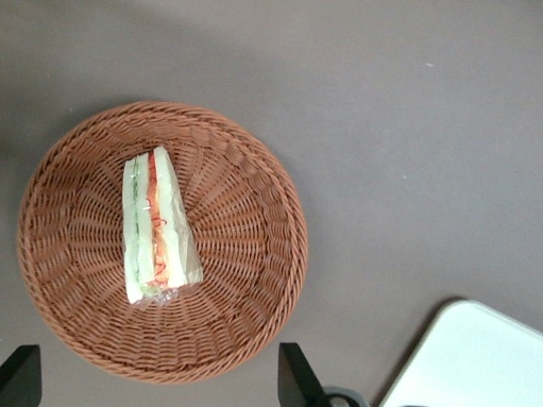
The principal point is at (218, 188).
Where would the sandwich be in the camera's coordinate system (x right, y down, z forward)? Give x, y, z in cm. (-5.7, 3.6, 36.7)
